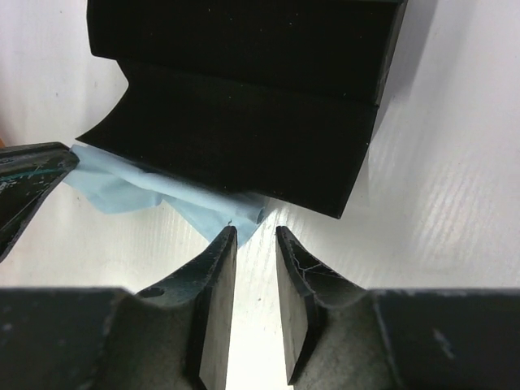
### How far are the fingers' ends from the light blue cloth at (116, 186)? I need it in inches. Leave out the unit.
4.2

